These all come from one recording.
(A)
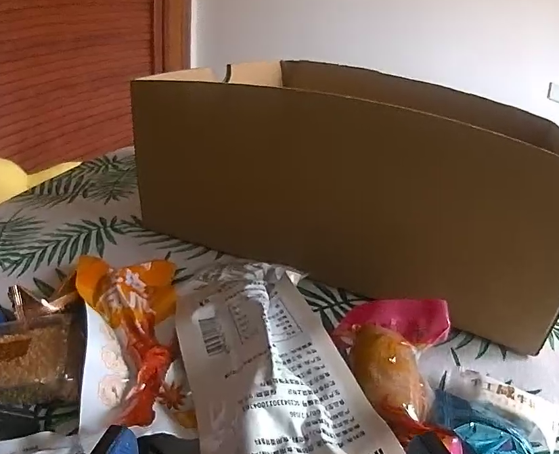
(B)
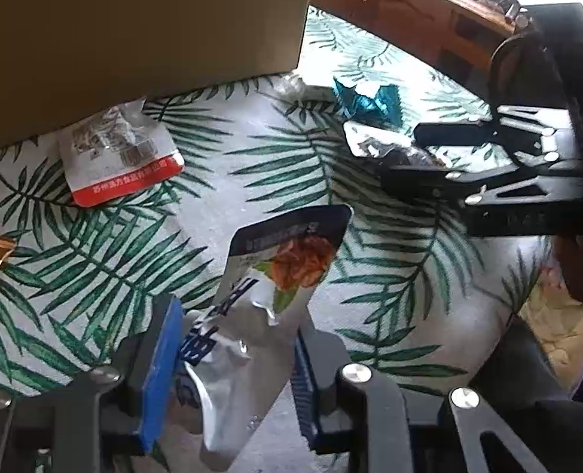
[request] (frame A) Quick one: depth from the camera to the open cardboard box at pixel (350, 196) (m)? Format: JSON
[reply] {"estimate_m": 0.231}
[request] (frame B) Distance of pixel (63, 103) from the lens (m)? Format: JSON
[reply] {"estimate_m": 0.191}
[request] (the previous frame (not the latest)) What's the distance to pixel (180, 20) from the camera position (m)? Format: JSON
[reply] {"estimate_m": 2.021}
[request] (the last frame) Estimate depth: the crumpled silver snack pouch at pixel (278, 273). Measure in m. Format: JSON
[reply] {"estimate_m": 0.107}
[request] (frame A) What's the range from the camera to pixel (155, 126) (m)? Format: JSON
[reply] {"estimate_m": 0.274}
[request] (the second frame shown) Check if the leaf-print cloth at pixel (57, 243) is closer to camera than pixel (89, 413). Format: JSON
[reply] {"estimate": false}
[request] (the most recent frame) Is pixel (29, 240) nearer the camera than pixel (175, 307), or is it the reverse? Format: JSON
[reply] {"estimate": "pixel (175, 307)"}
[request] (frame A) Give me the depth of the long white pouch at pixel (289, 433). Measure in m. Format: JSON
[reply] {"estimate_m": 0.130}
